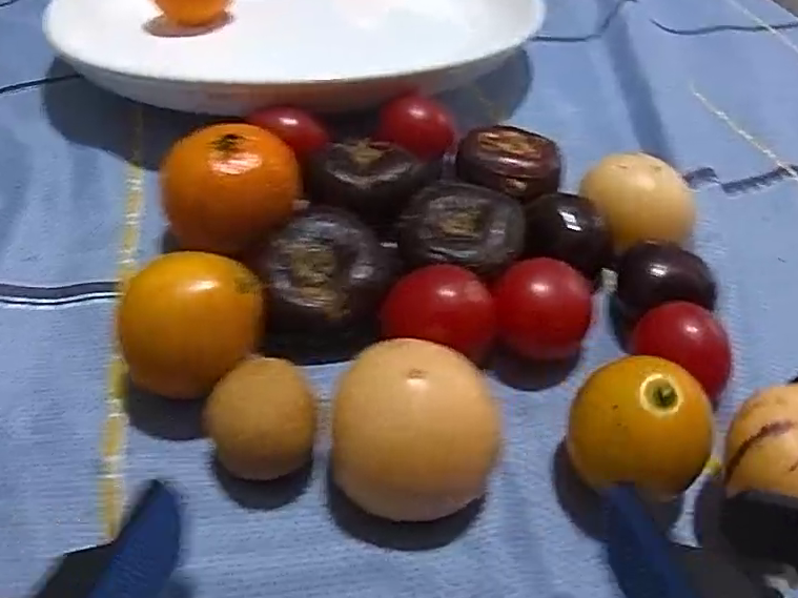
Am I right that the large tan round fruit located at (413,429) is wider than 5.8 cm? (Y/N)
N

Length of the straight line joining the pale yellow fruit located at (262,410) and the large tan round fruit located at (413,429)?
approximately 3.5 cm

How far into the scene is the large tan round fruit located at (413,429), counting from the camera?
approximately 13.0 cm

